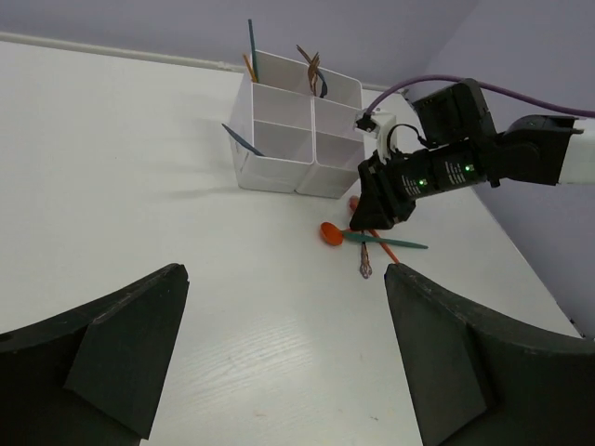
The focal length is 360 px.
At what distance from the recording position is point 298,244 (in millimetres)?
522

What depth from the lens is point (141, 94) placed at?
0.559 metres

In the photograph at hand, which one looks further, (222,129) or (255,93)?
(222,129)

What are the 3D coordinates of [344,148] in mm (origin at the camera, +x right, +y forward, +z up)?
(69, 567, 125)

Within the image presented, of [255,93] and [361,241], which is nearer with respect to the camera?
[255,93]

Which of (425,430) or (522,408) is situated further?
(425,430)

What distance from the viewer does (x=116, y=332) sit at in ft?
0.306

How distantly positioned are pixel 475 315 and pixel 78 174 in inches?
18.79

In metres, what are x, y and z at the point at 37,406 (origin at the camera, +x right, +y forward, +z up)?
(-0.048, 0.066, -0.033)

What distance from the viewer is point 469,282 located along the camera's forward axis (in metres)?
0.641

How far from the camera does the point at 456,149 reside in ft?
1.375

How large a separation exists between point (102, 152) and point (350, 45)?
586 millimetres

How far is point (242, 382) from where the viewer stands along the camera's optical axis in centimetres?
38.2

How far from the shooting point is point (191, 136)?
55.3 centimetres

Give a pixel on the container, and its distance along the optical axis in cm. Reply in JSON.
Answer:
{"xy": [280, 153], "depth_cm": 52.9}

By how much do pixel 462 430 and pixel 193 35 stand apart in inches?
28.61

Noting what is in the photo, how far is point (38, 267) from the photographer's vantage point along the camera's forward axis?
361 mm

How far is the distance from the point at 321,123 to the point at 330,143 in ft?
0.114
